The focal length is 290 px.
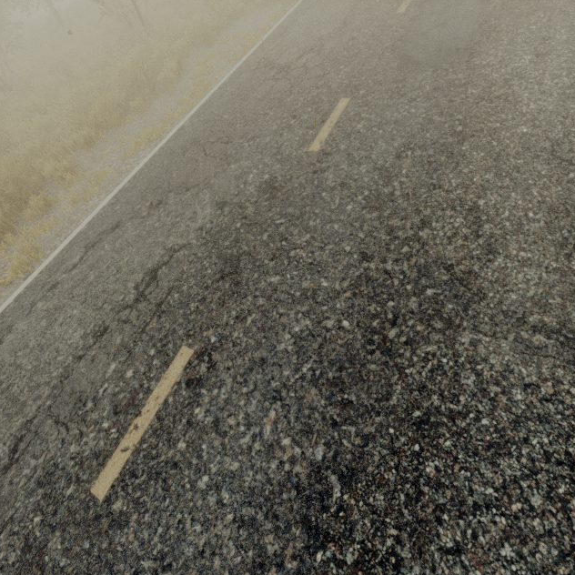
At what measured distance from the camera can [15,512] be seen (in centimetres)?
274

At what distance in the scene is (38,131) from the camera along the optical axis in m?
8.12

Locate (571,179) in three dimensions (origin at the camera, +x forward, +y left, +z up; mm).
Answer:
(3334, -3252, 1233)

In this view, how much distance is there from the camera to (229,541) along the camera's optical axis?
2246 mm

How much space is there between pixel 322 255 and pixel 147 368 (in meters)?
2.36

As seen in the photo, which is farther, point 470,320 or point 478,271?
point 478,271

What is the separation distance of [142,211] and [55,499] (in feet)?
13.0

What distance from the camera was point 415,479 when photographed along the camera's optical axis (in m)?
2.21

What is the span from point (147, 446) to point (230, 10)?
1282 centimetres

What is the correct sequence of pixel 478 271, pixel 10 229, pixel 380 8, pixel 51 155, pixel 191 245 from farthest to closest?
pixel 51 155 → pixel 380 8 → pixel 10 229 → pixel 191 245 → pixel 478 271

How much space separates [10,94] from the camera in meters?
10.6

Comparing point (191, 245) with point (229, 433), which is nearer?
point (229, 433)

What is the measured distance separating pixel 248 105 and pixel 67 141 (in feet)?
16.7

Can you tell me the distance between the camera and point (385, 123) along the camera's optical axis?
456 centimetres

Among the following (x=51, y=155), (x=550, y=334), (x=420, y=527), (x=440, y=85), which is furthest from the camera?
(x=51, y=155)

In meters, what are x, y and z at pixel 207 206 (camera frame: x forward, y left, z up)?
(4.52, 1.24, 1.26)

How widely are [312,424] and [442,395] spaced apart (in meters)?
1.14

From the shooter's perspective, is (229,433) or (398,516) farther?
(229,433)

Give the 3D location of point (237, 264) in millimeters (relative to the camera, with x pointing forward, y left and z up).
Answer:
(3715, 635, 296)

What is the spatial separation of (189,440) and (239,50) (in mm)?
10170

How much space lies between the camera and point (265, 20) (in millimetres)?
9407

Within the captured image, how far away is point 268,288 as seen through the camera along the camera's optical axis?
11.2ft

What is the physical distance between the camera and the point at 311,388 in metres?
2.71
